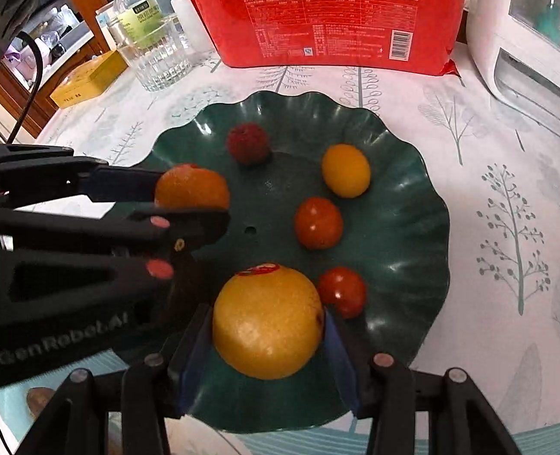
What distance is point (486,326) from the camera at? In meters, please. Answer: Close to 0.125m.
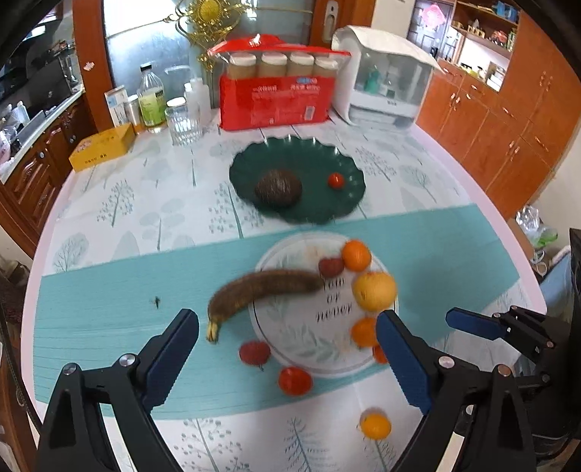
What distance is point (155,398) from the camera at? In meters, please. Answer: Close to 0.059m.
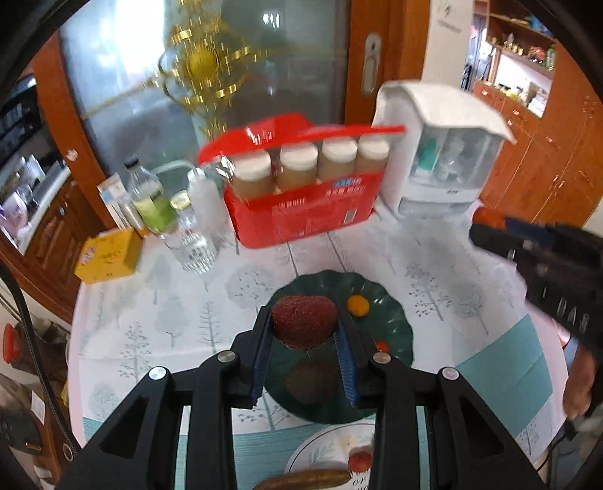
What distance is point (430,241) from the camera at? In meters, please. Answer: Close to 0.455m.
